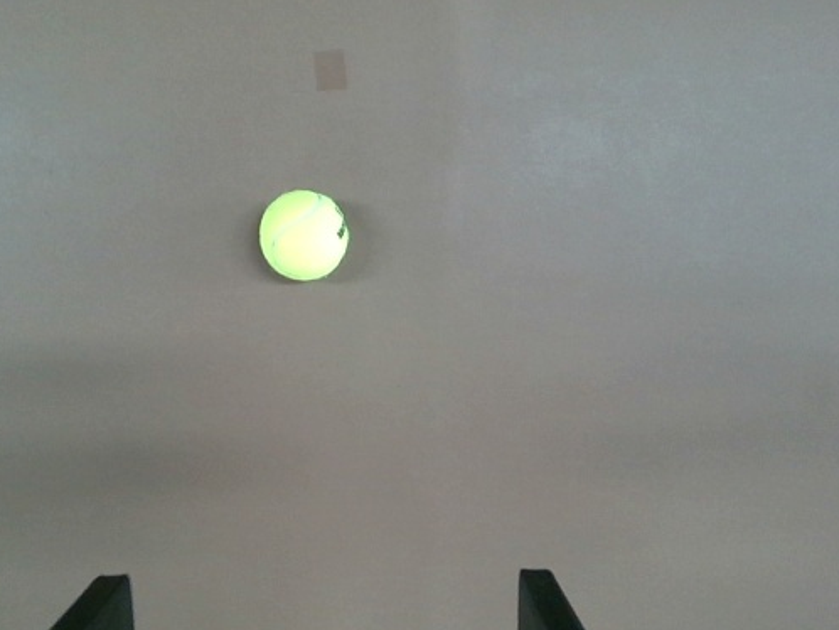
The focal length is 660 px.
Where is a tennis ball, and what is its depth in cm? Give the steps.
Location: (304, 228)
Endpoints: (304, 191), (304, 280)
Size in the image = 280 - 191 = 89 px
Real size ≈ 6.6 cm
Depth = focal length * real size / size in the image = 660 * 6.6 / 89 = 48.9 cm
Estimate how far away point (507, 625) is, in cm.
60.7
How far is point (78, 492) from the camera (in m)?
0.561
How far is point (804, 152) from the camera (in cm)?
54.9
